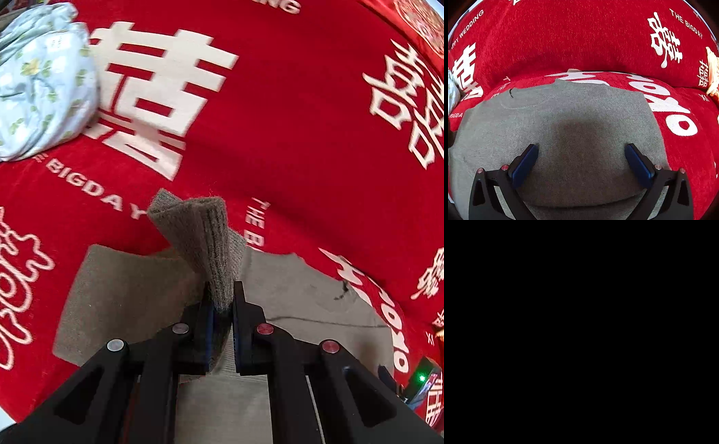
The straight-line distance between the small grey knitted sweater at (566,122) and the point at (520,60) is 252 mm.
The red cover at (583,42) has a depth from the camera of 214 mm.
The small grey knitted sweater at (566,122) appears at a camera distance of 143 mm.
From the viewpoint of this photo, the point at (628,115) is 145 mm away.
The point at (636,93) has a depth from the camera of 183 mm.
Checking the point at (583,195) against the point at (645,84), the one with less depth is the point at (583,195).
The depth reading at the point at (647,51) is 213 mm.
